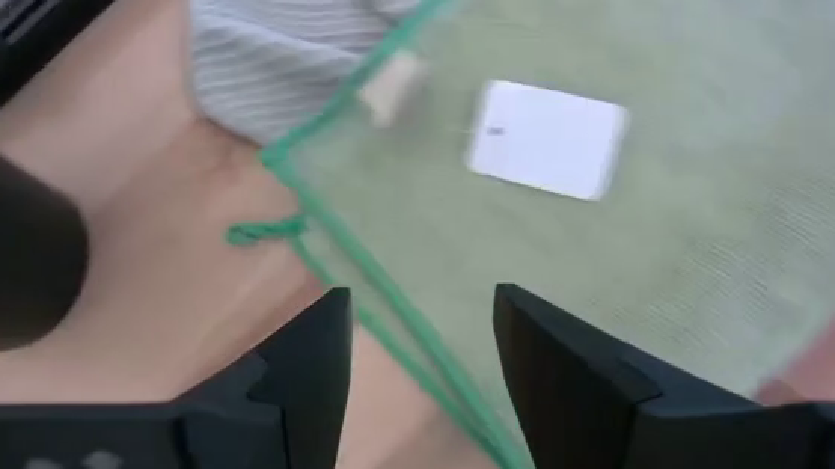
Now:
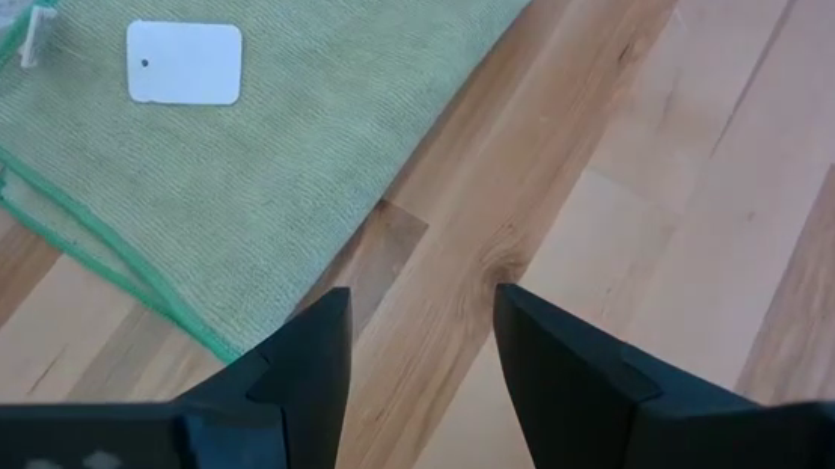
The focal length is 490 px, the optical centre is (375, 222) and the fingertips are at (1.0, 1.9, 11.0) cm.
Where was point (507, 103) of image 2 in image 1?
out of view
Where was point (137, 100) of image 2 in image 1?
[475, 170]
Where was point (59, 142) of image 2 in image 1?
[379, 202]
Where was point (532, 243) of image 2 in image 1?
out of view
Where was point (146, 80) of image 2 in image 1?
[494, 151]
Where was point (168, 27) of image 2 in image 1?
[537, 95]
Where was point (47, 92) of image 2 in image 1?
[378, 144]
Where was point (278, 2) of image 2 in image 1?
[672, 80]
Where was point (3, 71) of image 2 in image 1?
[339, 115]
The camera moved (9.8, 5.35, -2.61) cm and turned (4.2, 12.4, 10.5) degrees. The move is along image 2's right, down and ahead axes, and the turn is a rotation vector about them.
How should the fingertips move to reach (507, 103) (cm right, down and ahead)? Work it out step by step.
Same point in image 1: out of view, so can't triangulate
Estimated depth ~ 22.6 cm
Right of the camera = (x - centre x) * depth / focal length = (507 - 375) * 22.6 / 490 = 6.1 cm
Down from the camera = (y - centre y) * depth / focal length = (103 - 222) * 22.6 / 490 = -5.5 cm
From the fingertips = (right, down, depth) - fingertips = (6.1, -5.5, 22.6) - (1.0, 1.9, 11.0) = (5.1, -7.4, 11.6) cm
Between the fingers? no
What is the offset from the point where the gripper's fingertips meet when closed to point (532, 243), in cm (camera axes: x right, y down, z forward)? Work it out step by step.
Same point in image 1: out of view, so can't triangulate
Estimated depth ~ 20.6 cm
Right of the camera = (x - centre x) * depth / focal length = (532 - 375) * 20.6 / 490 = 6.6 cm
Down from the camera = (y - centre y) * depth / focal length = (243 - 222) * 20.6 / 490 = 0.9 cm
From the fingertips = (right, down, depth) - fingertips = (6.6, 0.9, 20.6) - (1.0, 1.9, 11.0) = (5.6, -1.0, 9.6) cm
Between the fingers? no
